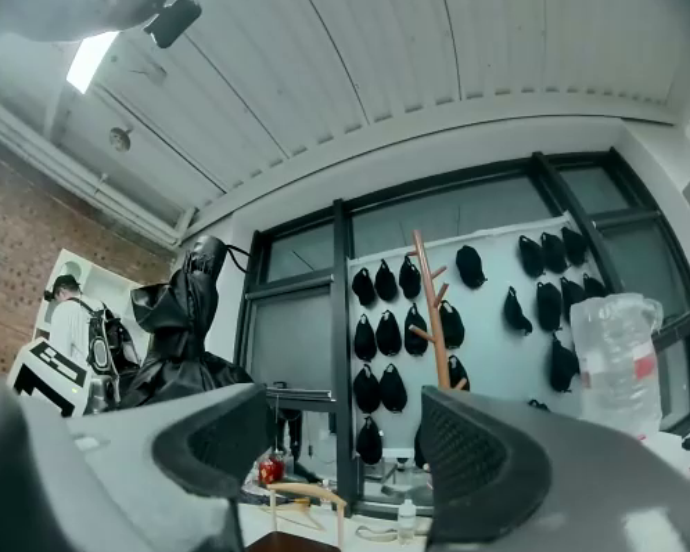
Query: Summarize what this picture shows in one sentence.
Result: A wide-angle view from between two gripper jaws shows a room with rows of black items hanging on a pale panel, a wooden stand with pegs, and a person wearing a backpack at the left.
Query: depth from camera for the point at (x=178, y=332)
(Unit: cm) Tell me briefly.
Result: Depth: 15.9 centimetres.
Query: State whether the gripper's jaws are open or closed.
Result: The jaws are open, with a gap between them.
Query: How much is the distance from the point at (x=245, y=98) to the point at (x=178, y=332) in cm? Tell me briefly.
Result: Close to 167.8 centimetres.
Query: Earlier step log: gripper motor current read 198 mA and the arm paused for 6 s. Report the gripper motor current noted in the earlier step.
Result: The gripper motor current was 198 mA.
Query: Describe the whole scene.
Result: The camera looks out past two dark gripper jaws into a room with a pale ribbed ceiling, a brick wall on the left and dark-framed windows. Many black pouch-like items hang in rows on a light panel behind a wooden stand with pegs, and a large translucent plastic container stands to the right. A person in a light top with a backpack is at the left, near something draped in shiny black material.
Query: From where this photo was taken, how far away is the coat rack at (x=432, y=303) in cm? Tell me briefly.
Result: The coat rack at (x=432, y=303) sits about 62.2 centimetres away.
